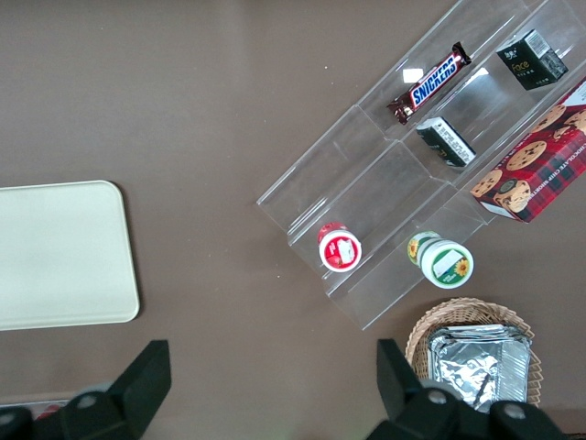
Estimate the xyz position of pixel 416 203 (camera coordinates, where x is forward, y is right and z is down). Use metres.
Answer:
(0.611, 0.198, -0.024)

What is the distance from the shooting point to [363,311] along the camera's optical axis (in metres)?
0.617

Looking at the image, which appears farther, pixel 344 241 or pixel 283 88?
pixel 283 88

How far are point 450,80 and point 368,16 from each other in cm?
16.6

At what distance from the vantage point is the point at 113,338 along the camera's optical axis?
26.57 inches

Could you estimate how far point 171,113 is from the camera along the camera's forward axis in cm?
59.6

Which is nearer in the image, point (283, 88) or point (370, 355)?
point (283, 88)

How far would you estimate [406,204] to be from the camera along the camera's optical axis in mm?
613

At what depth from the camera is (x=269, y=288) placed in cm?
64.3

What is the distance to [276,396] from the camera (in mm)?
680

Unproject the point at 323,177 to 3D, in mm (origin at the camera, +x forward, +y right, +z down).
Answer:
(610, 42, -67)

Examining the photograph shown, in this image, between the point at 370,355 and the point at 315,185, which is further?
the point at 370,355

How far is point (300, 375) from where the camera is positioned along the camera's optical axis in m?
0.672

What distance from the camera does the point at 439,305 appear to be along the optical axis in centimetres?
63.3

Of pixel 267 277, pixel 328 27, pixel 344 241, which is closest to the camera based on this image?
pixel 344 241

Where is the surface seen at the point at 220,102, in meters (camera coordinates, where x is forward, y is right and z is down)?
(0.590, -0.127, -0.187)

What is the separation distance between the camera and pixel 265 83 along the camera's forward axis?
58.4 cm

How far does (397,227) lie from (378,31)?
0.313 meters

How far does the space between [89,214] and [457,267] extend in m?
0.583

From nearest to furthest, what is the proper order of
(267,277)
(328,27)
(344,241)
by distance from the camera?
(344,241) < (328,27) < (267,277)

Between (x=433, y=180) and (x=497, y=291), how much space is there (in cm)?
22.8

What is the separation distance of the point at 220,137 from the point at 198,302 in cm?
29.3

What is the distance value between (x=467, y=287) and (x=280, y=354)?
1.158 ft
